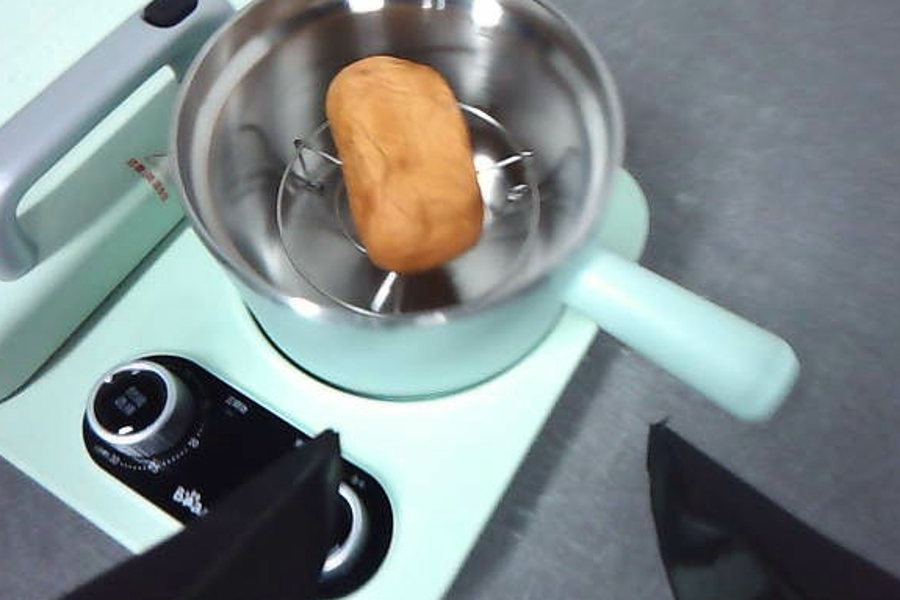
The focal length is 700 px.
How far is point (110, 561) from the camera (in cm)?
31.0
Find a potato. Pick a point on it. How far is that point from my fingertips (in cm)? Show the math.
Where the fingertips would meet: pixel (498, 450), depth: about 12.3 cm
Potato: pixel (403, 163), depth: about 24.5 cm
Ahead = object depth - fingertip depth = 24.5 - 12.3 = 12.2 cm
Right of the fingertips: about -3.2 cm
Down from the fingertips: about -7.0 cm
Distance = sqrt(ahead^2 + right^2 + down^2) = sqrt(12.2^2 + (-3.2)^2 + (-7.0)^2) = 14.4 cm
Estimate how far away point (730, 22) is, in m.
0.480
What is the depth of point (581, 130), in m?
0.265
